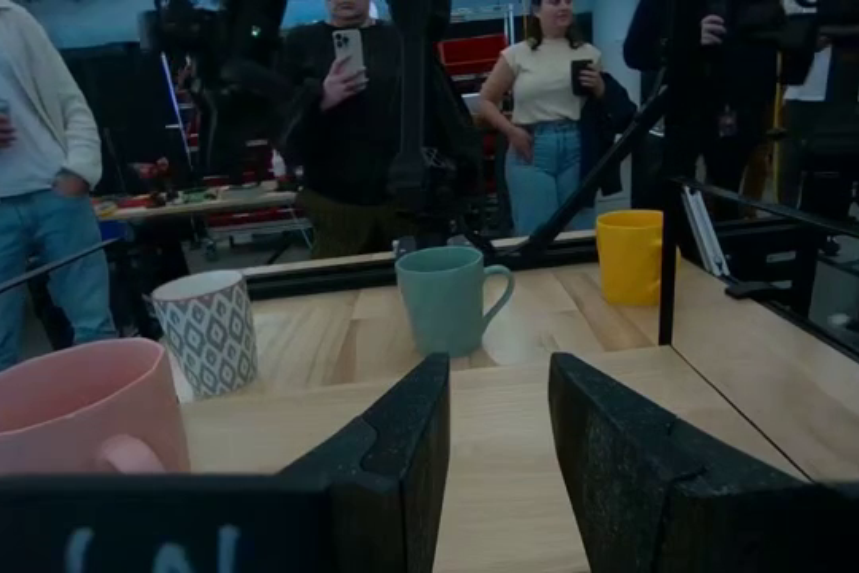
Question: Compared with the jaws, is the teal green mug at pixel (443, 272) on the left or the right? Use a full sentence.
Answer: The side of the gripper that the teal green mug at pixel (443, 272) is on is the left.

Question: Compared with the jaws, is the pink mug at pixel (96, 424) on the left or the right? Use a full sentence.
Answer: The side of the gripper that the pink mug at pixel (96, 424) is on is the left.

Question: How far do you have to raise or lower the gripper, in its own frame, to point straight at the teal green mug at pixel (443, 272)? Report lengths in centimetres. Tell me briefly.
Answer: It's 9.9 cm down.

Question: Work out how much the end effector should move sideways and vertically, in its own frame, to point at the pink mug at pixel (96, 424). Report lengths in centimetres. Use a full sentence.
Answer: It's 16.7 cm left and 7.3 cm down in the gripper's frame.

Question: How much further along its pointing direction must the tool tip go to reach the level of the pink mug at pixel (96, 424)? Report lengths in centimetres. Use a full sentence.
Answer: Along the tool axis, the pink mug at pixel (96, 424) sits beyond the tool tip by 8.8 cm.

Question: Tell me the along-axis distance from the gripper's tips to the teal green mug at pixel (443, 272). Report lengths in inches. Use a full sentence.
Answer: Moving straight along its axis, the tool tip reaches the level of the teal green mug at pixel (443, 272) after 15.0 in.

